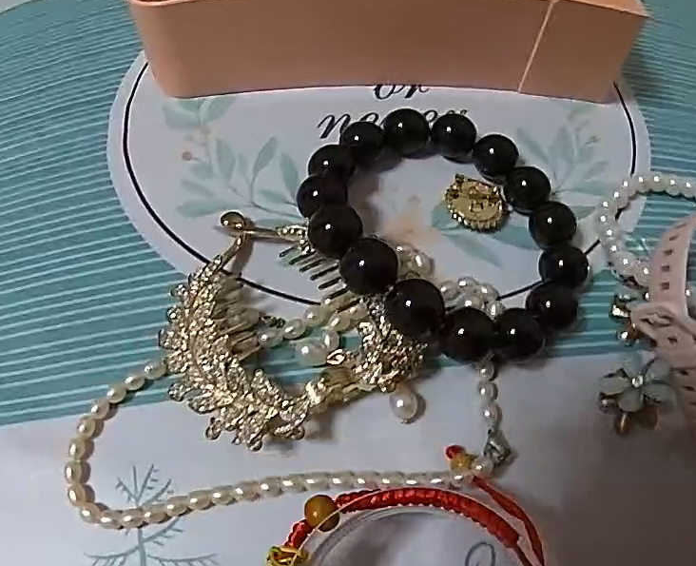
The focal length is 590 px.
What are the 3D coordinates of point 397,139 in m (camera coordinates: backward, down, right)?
(-0.190, -0.048, 0.016)

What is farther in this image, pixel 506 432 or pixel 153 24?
pixel 153 24

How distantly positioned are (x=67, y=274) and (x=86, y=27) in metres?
0.14

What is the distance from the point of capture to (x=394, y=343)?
5.95 inches

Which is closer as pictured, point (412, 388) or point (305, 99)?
point (412, 388)

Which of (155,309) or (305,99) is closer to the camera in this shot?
(155,309)

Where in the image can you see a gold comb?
[243, 362]

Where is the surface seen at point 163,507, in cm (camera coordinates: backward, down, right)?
(-14.1, 5.7, -5.0)

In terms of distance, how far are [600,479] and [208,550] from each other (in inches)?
4.32

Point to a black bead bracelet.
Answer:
[443, 239]

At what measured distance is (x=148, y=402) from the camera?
15.6cm

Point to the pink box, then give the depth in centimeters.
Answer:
(385, 13), 18.3 centimeters

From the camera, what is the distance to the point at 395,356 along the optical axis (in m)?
0.15

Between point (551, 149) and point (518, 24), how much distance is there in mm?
48

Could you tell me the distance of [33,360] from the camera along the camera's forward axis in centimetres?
16.2

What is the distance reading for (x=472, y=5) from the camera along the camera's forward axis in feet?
0.58

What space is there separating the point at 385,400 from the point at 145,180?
11.2 cm

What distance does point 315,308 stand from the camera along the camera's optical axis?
0.548 feet

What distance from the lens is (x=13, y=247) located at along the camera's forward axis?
0.596 ft

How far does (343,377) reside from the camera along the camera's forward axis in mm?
152
